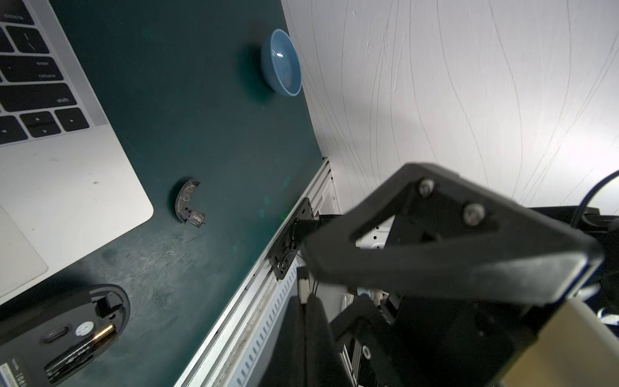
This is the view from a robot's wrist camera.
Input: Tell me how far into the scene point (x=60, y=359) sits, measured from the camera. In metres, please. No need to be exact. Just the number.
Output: 0.16
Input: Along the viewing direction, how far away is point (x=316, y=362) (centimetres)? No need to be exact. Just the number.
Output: 6
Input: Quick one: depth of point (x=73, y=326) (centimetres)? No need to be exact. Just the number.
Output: 16
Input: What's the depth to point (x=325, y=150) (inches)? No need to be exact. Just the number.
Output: 29
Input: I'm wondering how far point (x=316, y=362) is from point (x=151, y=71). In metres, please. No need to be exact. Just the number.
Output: 0.31
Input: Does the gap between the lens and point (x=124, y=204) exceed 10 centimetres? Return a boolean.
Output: True
